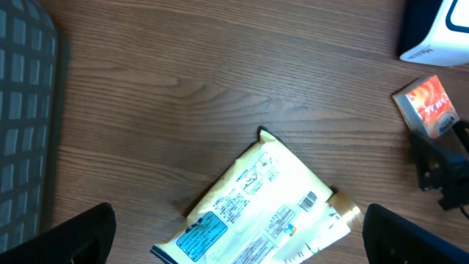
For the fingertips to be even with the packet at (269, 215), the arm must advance 159 millimeters.
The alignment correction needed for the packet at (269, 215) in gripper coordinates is 44 millimeters to the right and 161 millimeters down.
